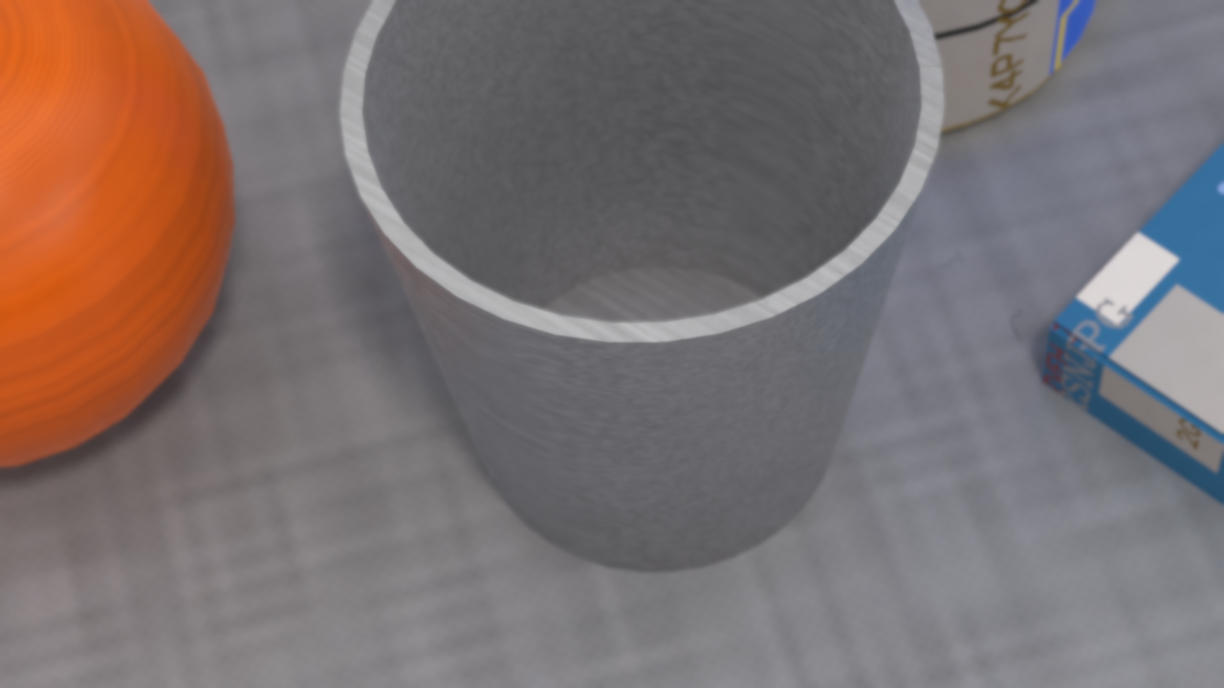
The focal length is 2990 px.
<question>Please compute the straight-line distance between the cup near 646,225 and the point at 780,568. Measure in centimeters.</question>
<answer>Somewhere around 6.0 centimeters.</answer>
<question>Distance between the point at 1019,316 and the point at 454,115 please
Measure in centimeters.</question>
<answer>Straight line: 10.2 centimeters.</answer>
<question>Which sits closer to the camera, the cup near 646,225 or the point at 802,295, in this frame?</question>
<answer>The point at 802,295.</answer>
<question>What's the camera depth reading for the point at 1019,316 (centimeters)?</question>
<answer>The camera is 47.6 centimeters from the point at 1019,316.</answer>
<question>Is the point at 780,568 nearer than 76 centimeters to the camera or not?</question>
<answer>yes</answer>
<question>Please report the distance between the lens and the point at 646,309. Measure in centimeters.</question>
<answer>47.5 centimeters from the camera.</answer>
